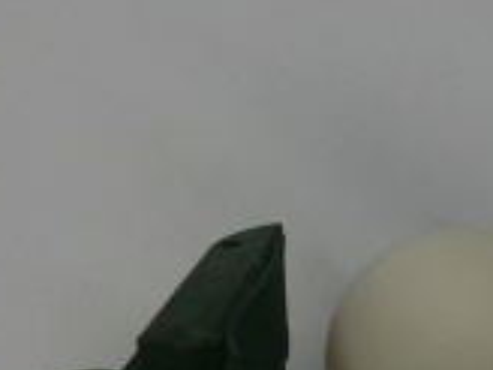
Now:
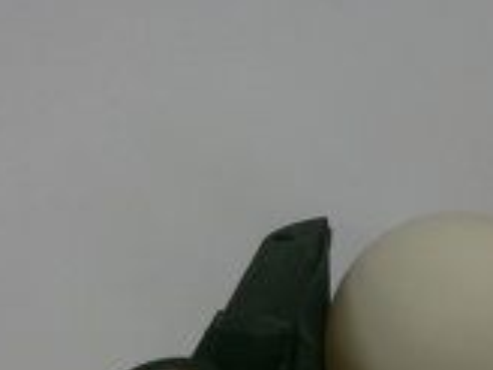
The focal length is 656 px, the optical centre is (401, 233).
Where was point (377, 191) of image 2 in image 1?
[360, 4]
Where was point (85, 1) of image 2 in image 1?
out of view
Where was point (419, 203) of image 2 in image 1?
[422, 17]
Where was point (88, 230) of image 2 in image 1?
out of view
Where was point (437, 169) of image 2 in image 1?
out of view
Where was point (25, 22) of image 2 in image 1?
out of view
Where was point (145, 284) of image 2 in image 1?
[16, 153]
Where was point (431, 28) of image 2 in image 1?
out of view
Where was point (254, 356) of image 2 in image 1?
on the gripper
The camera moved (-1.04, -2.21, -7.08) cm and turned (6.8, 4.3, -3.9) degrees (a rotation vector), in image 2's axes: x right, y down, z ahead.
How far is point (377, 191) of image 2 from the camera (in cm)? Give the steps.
Same point in image 1: (360, 4)
Lens distortion: small
Without the rotation = (360, 4) rotated by (-6.8, -4.3, 3.9) degrees = (325, 83)
Parallax in y = 83 - 191 = -108 px
Pixels from centre = 83 - 233 = -150 px
Depth = (focal length * move down - pixels from centre * move ahead) / parallax = (656 * (-2.21) - (-150) * (-7.08)) / (-108) = (-1449.76 - 1062) / (-108) = -2511.76 / (-108) = 23.3 cm
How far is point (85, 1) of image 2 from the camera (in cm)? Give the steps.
Same point in image 1: out of view, so can't triangulate
Depth by eye ≈ 26.2 cm
